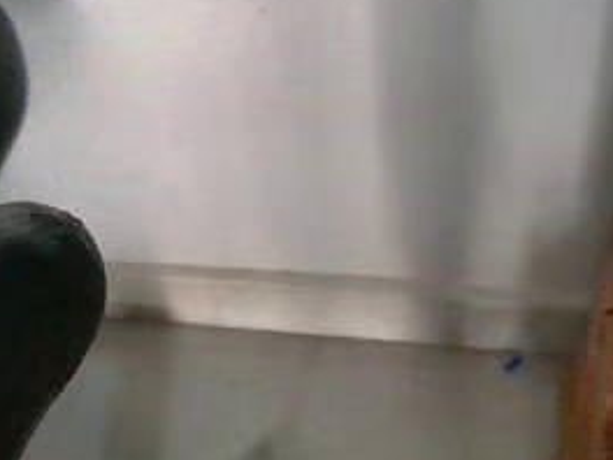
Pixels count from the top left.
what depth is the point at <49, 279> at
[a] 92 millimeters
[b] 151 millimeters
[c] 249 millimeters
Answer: [a]
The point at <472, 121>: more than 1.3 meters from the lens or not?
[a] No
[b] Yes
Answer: [a]
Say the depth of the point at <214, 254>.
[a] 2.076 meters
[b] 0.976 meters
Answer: [b]
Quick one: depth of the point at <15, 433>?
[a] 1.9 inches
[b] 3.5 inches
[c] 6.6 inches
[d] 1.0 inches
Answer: [b]
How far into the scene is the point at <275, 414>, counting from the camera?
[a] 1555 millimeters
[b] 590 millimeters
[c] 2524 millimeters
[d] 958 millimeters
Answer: [d]
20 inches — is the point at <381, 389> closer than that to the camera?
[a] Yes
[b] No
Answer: [b]
